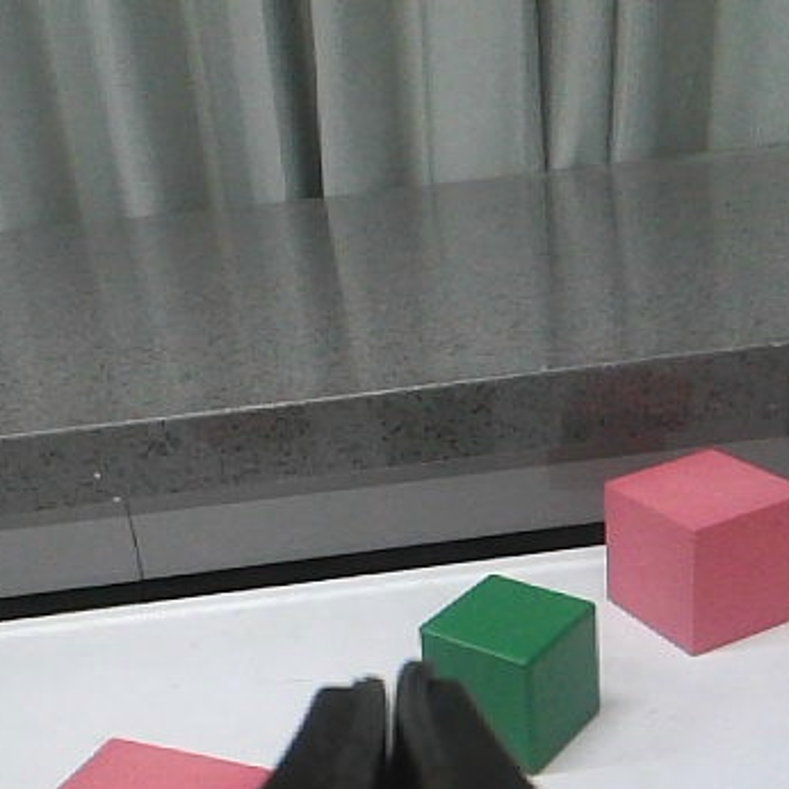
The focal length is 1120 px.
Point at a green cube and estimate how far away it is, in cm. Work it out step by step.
Location: (516, 662)
Edge pixels: (470, 589), (590, 721)
Size in the image = sqrt((590 - 470)**2 + (721 - 589)**2) = 178 px
True size ~ 6.7 cm
Depth = focal length * true size / size in the image = 1120 * 6.7 / 178 = 42.2 cm
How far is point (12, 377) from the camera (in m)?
0.61
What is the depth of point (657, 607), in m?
0.48
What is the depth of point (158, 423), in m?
0.52
